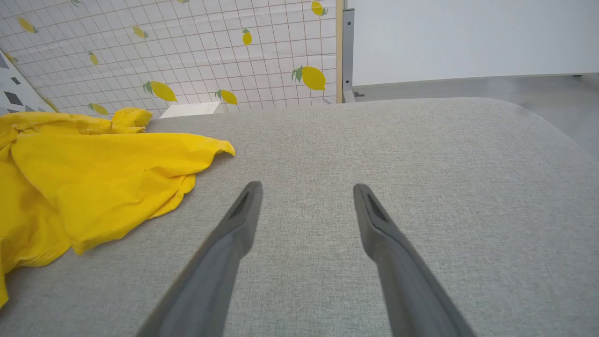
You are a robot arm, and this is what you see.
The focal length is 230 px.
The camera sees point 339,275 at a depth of 0.181 m.
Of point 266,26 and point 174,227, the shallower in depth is point 174,227.
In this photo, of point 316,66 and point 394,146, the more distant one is point 316,66.
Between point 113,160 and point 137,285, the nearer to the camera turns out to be point 137,285.
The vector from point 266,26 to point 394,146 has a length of 0.633 m.
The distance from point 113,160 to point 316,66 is 0.685 m.
